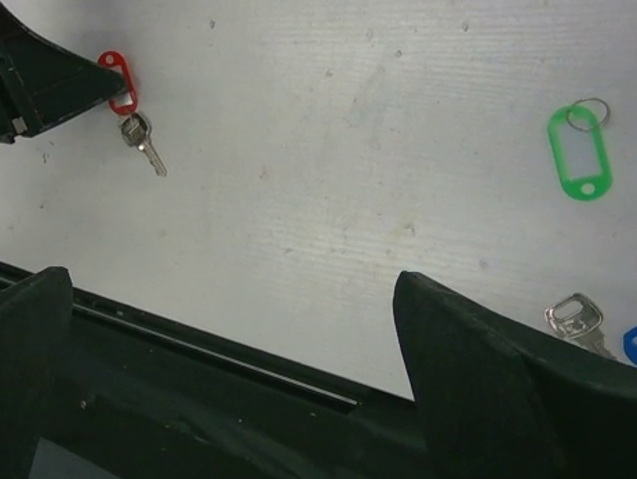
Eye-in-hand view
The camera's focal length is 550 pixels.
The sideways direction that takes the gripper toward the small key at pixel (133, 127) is left.
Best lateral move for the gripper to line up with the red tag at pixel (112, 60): left.
